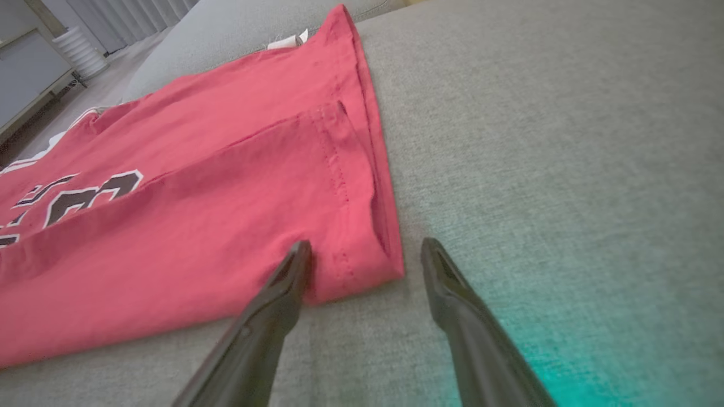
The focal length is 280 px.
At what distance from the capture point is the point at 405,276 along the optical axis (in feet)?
0.312

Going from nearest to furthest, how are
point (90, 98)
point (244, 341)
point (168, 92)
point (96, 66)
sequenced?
point (244, 341) < point (168, 92) < point (90, 98) < point (96, 66)

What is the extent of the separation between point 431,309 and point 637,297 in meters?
0.058

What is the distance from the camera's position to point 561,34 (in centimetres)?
15.5

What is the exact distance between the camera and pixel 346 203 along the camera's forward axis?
11.1cm

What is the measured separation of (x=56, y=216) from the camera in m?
0.170

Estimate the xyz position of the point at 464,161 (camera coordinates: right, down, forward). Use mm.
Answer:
(42, -27, 116)

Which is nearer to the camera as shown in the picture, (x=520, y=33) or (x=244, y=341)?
(x=244, y=341)

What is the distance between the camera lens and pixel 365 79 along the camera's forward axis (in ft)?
0.539

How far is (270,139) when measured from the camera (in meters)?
0.133

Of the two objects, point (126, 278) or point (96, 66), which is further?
point (96, 66)

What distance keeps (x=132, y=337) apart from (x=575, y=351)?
15.3 cm

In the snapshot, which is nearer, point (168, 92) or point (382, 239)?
point (382, 239)

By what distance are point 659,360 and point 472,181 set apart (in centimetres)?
7.5

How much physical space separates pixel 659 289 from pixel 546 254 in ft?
0.100

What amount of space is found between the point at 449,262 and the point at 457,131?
0.068 meters

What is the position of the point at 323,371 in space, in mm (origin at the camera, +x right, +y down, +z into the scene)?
(-12, 45, 85)

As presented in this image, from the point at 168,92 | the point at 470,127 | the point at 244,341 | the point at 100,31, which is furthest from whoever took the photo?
the point at 100,31

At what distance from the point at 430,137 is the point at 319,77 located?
0.097 meters

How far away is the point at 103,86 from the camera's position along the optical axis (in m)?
2.090

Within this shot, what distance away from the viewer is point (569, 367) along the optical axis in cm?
7.2

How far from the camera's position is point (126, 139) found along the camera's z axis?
0.209 meters

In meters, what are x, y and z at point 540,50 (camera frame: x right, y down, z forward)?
(0.098, -0.097, 0.149)
